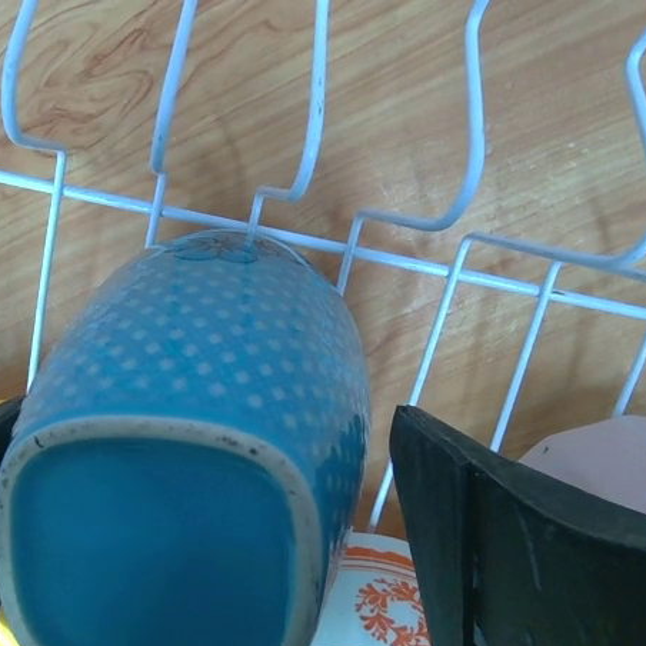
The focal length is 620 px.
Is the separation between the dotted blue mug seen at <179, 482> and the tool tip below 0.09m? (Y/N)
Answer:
Y
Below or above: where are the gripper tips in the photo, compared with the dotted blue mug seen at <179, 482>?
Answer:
above
